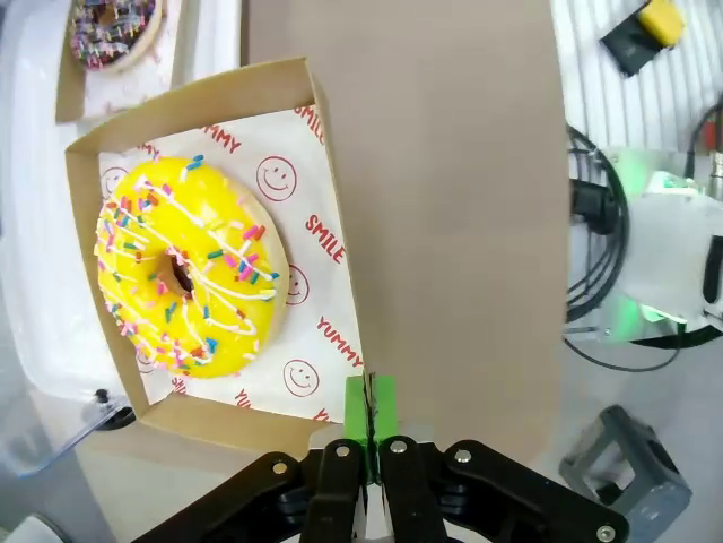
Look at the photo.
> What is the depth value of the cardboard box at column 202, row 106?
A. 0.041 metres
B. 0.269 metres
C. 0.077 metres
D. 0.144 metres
D
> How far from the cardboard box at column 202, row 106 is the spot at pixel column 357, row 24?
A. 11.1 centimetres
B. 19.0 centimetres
B
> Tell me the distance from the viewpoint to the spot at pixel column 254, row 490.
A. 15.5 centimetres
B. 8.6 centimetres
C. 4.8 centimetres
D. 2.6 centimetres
B
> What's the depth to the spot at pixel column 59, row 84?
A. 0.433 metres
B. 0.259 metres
B
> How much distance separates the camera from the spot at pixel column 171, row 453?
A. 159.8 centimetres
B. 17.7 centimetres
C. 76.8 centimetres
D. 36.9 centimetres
D
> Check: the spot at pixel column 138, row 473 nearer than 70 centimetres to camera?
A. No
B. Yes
A
